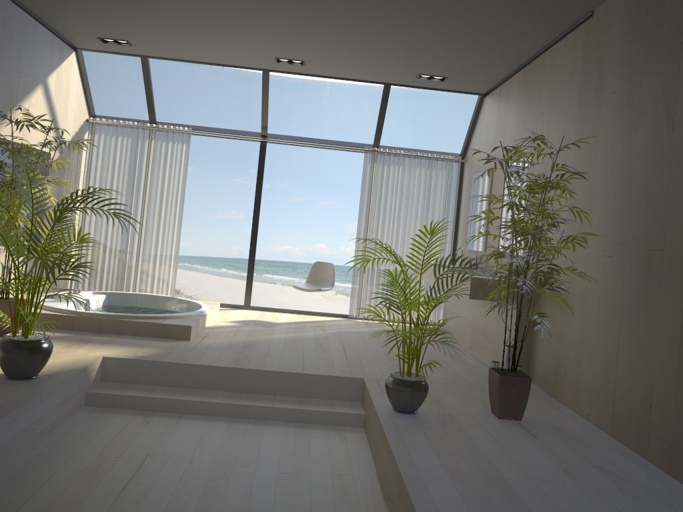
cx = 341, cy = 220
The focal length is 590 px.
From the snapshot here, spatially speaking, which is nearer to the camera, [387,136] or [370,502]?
[370,502]

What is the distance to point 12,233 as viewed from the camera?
436cm

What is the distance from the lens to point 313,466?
3215 millimetres

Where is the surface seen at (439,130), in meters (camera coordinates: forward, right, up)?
(17.26, 2.86, 2.64)

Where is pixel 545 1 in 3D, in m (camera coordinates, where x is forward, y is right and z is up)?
(4.10, 1.42, 1.52)

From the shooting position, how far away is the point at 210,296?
55.8 ft

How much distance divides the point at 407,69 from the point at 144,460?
4.39 metres

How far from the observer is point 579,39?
4.37 meters

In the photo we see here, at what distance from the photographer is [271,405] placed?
12.9 feet

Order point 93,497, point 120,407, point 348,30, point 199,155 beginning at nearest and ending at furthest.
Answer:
point 93,497
point 120,407
point 348,30
point 199,155

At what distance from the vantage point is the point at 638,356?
322cm

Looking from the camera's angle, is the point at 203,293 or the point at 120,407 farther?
the point at 203,293

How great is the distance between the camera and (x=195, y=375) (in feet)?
13.6

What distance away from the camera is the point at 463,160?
7203 millimetres

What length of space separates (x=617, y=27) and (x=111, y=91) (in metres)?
14.4

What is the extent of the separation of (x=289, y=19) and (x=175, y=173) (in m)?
2.81

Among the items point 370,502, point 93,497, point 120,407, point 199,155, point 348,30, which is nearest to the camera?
point 93,497

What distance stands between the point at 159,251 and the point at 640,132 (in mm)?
5357

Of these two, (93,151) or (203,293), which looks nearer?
(93,151)

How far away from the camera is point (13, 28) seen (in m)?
5.12

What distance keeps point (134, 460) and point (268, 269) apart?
14333 mm

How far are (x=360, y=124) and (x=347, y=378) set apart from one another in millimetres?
13922

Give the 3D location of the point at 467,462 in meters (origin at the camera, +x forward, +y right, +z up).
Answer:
(2.77, 0.59, -1.13)
